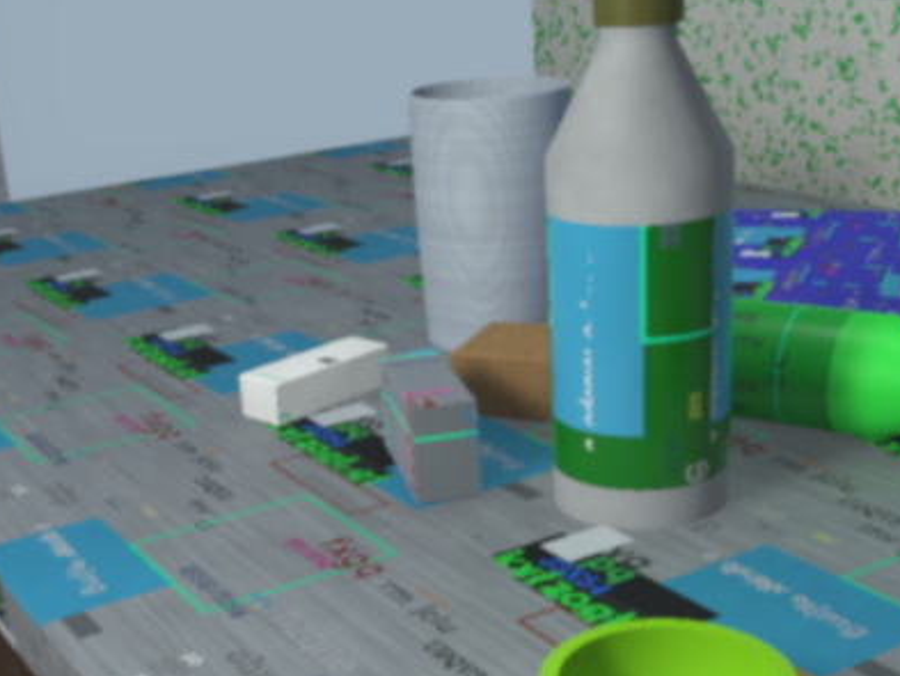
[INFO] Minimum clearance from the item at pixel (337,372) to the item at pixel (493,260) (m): 0.05
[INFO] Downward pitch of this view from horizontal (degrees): 17
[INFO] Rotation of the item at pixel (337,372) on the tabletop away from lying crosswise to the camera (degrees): 47
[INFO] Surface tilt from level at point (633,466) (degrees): 90
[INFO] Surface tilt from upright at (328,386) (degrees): 0
